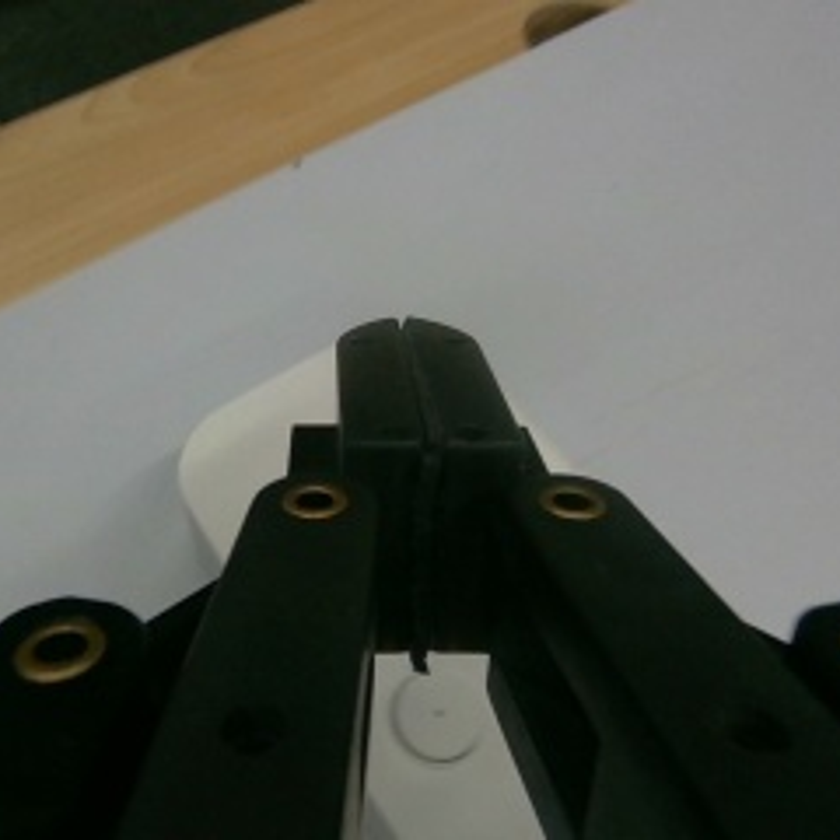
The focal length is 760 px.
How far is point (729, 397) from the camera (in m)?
0.19
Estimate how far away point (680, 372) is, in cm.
19.8
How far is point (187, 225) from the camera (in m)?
0.22
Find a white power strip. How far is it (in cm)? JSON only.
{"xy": [446, 792], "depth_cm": 12.1}
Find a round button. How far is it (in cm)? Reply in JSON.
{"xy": [435, 708], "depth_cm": 12.8}
